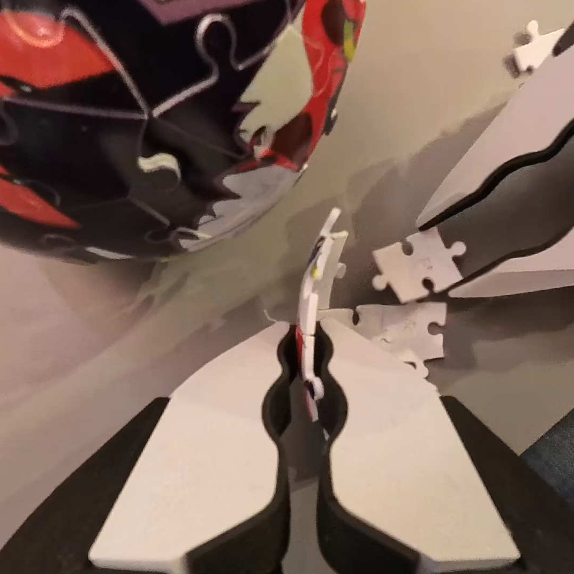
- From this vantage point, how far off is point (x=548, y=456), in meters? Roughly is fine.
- 0.23 m
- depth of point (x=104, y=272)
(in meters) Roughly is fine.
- 0.17 m
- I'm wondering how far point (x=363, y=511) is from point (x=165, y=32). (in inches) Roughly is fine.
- 3 in
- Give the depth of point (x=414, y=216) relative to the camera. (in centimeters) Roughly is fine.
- 19 cm
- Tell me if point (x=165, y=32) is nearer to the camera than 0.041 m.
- No
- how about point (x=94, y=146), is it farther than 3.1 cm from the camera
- Yes
